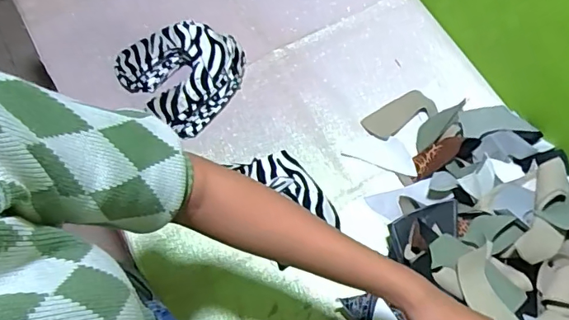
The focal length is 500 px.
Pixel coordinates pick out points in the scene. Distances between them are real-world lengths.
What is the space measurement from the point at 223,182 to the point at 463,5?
0.627 metres

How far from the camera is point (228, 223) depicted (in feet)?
1.408

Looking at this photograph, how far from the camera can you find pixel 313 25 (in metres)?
0.858

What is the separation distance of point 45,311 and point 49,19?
0.770 m

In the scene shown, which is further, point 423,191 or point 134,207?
point 423,191

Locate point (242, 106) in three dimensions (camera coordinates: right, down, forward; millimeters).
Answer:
(-67, -84, 795)

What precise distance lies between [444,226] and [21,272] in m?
0.551

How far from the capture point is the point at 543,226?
0.631 meters

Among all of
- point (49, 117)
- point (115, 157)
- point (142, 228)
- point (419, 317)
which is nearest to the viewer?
point (49, 117)

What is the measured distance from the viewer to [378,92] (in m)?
0.810

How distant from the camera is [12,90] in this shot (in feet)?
0.883

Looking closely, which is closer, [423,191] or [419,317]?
[419,317]

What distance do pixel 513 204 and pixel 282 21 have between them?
46.6cm

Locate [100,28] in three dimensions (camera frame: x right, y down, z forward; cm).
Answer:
(-32.1, -22.9, 87.6)

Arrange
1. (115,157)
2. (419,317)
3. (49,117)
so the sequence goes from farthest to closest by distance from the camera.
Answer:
(419,317), (115,157), (49,117)

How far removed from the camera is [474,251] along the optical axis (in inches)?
24.03

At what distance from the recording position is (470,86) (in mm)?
836

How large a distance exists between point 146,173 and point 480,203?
1.665 ft

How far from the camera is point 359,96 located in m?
0.800

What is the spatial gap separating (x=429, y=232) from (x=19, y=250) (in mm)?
519

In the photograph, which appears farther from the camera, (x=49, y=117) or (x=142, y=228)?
(x=142, y=228)

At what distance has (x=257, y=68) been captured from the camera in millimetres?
824

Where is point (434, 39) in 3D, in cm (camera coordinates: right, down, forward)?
(25.9, -20.9, 87.0)
